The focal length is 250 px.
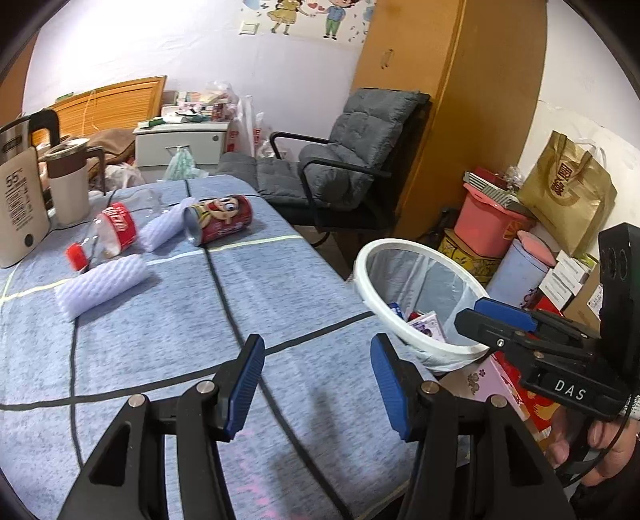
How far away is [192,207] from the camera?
260 millimetres

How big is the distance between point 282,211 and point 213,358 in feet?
1.773

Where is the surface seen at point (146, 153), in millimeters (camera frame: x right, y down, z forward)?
(-672, -482, 709)

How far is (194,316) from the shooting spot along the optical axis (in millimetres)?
202

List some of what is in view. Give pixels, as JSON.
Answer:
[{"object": "beige-and-brown jug", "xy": [72, 180]}, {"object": "cream electric kettle", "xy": [18, 208]}]

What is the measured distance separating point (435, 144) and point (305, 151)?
0.477 metres

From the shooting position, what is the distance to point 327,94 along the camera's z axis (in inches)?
44.51

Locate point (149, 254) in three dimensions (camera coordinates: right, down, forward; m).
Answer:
(-0.202, -0.025, 0.247)

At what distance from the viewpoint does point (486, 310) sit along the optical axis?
0.551 feet

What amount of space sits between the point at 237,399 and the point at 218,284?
0.186 meters

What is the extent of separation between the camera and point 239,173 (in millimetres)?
682

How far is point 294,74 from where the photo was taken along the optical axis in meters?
1.015

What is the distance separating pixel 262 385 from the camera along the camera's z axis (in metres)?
0.169

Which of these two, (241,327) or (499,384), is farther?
(499,384)

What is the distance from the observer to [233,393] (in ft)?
0.240

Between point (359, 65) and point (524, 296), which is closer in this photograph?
point (524, 296)

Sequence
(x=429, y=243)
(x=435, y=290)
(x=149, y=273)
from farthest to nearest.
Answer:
(x=429, y=243)
(x=435, y=290)
(x=149, y=273)
